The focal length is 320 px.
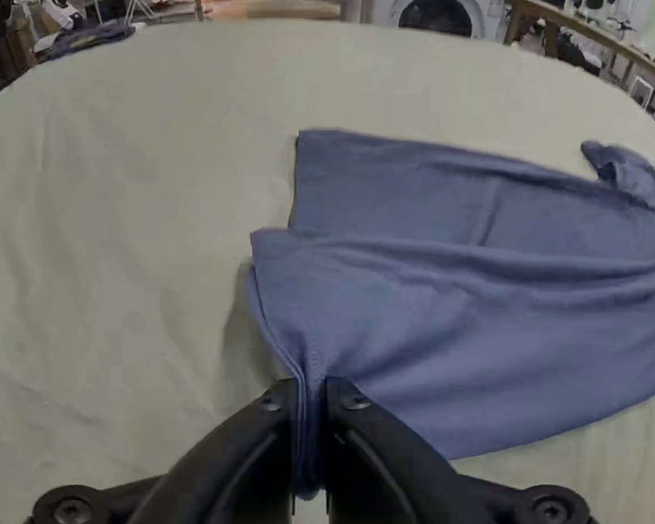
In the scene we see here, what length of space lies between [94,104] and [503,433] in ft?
2.078

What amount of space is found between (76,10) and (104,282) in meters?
3.926

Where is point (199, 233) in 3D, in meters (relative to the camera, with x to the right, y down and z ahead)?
(-0.109, -0.024, 0.261)

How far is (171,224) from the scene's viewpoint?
0.262 metres

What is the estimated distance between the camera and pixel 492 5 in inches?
40.16

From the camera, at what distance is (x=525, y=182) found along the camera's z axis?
13.36 inches

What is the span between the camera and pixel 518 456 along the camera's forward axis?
175 millimetres

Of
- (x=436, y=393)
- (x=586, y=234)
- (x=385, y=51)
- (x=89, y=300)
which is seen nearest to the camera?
(x=436, y=393)

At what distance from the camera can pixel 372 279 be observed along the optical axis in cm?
22.2

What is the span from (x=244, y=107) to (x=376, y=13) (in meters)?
1.180

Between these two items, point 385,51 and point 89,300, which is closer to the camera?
point 89,300

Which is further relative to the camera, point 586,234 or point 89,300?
point 586,234

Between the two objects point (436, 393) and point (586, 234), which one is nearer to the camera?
point (436, 393)

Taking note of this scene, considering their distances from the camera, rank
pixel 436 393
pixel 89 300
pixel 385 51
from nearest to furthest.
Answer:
pixel 436 393
pixel 89 300
pixel 385 51

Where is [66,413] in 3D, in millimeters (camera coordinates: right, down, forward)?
(-177, 110, 158)

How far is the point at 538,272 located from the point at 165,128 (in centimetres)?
44.0

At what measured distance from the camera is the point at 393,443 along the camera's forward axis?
82mm

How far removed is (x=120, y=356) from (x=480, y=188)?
14.52 inches

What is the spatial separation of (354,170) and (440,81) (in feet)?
1.132

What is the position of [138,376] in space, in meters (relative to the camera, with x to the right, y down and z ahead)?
(-0.126, 0.080, 0.186)

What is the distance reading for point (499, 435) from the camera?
0.163m

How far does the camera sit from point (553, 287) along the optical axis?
0.820 ft

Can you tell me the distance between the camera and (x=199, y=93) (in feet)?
1.343
